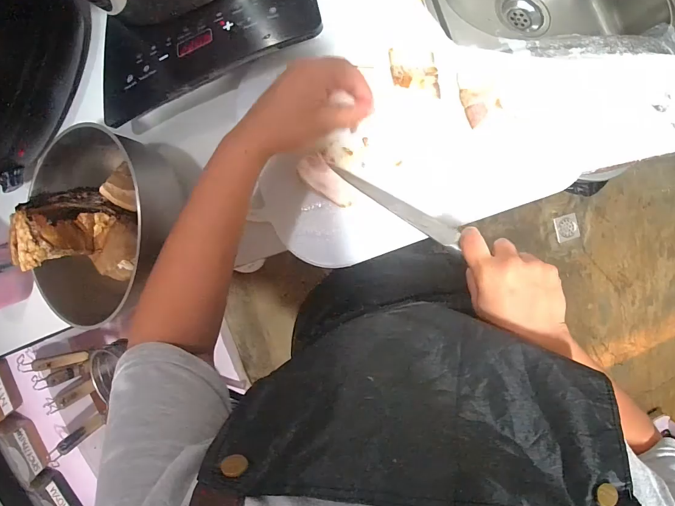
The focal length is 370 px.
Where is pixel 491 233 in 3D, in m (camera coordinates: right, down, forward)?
(0.506, -0.066, 1.155)

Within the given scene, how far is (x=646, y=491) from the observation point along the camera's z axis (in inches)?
5.10

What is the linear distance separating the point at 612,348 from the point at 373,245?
133.4 cm

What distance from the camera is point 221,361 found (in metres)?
1.28

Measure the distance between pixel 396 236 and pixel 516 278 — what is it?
146mm

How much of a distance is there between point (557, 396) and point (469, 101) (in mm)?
306

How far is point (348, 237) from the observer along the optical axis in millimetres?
394

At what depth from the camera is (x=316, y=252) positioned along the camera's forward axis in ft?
1.31

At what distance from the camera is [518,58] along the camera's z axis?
349mm

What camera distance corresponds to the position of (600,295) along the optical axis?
3.712ft

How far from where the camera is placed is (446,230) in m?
0.33

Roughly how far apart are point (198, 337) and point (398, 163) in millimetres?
258

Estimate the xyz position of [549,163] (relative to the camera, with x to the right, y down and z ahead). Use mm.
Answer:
(230, -103, 356)

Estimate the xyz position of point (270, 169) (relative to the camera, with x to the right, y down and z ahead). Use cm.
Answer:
(-7.5, -9.0, 39.5)

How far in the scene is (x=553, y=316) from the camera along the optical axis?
266 mm

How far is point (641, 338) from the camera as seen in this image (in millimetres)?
1109

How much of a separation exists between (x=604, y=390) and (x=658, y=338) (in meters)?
1.48

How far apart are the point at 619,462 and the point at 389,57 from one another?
42.0 cm

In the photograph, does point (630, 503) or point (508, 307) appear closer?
point (630, 503)
